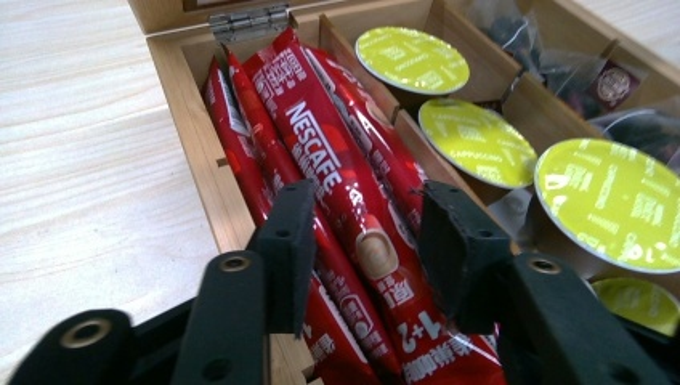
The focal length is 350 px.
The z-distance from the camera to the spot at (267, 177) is 5in.
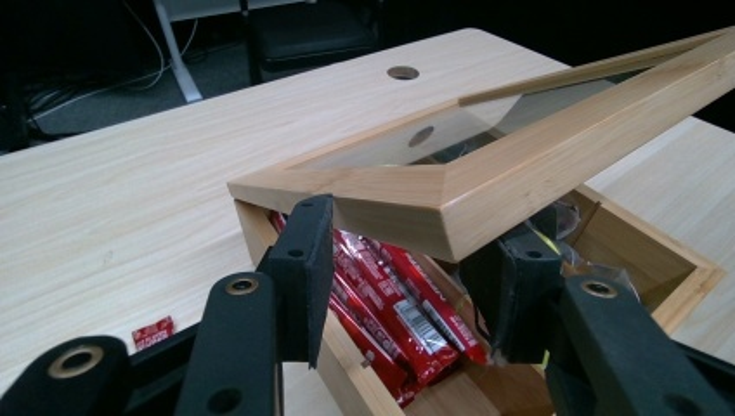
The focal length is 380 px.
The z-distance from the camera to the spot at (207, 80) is 76in.
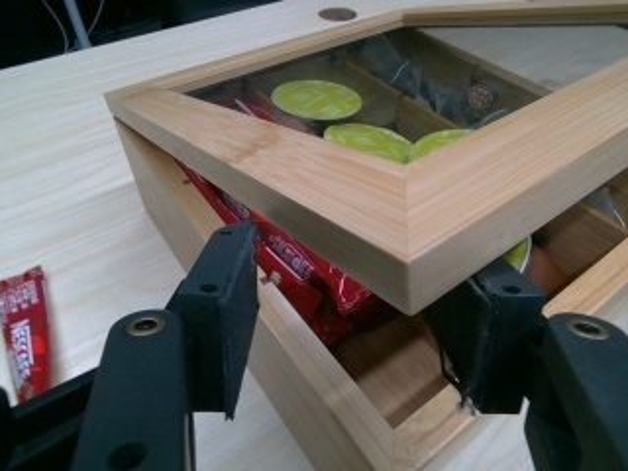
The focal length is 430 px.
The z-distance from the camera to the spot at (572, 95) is 4in.
